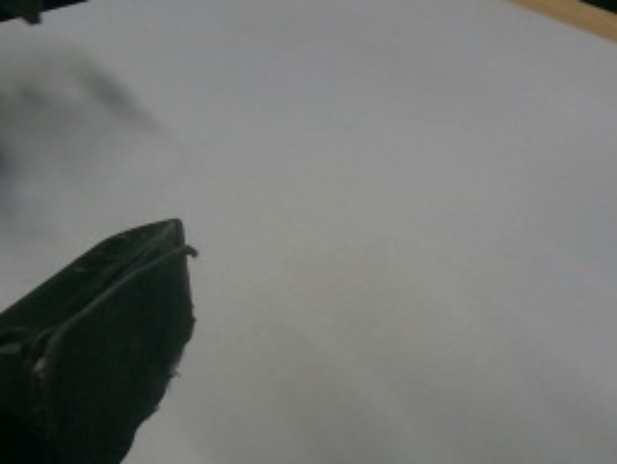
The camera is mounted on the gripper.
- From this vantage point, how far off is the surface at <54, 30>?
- 0.468 m
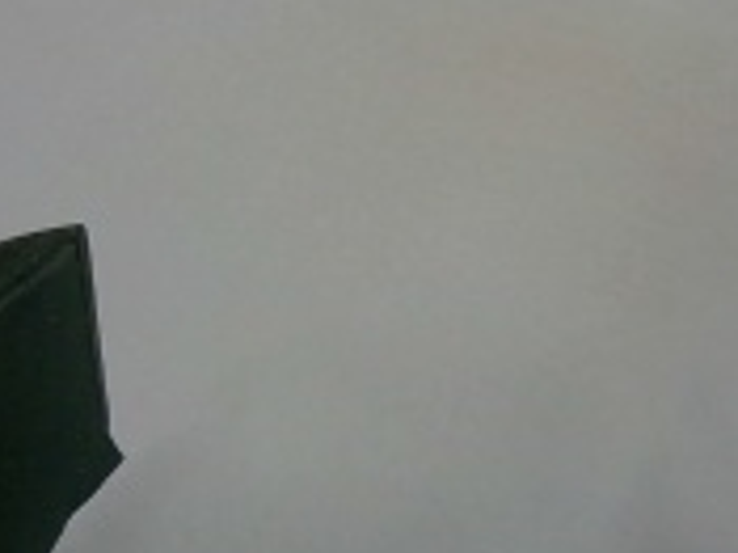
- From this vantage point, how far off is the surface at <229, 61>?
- 0.291 m
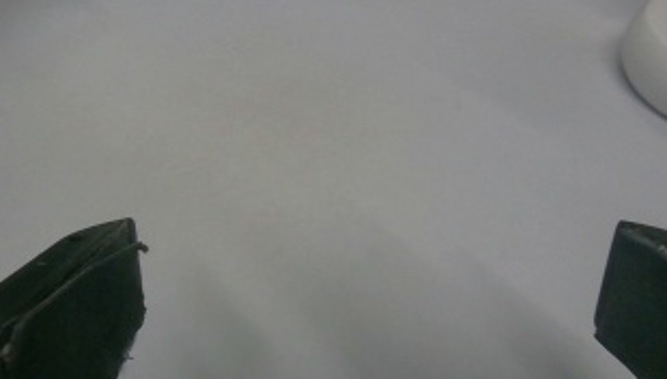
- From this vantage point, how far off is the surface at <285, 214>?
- 0.181 m
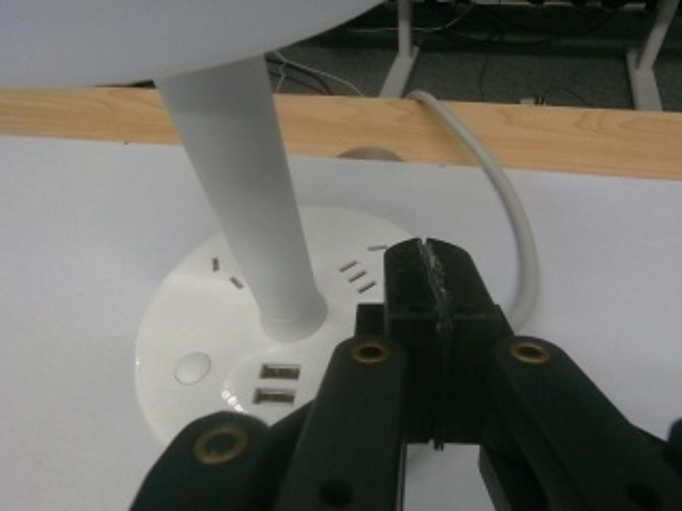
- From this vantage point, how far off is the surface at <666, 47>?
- 1.528 m
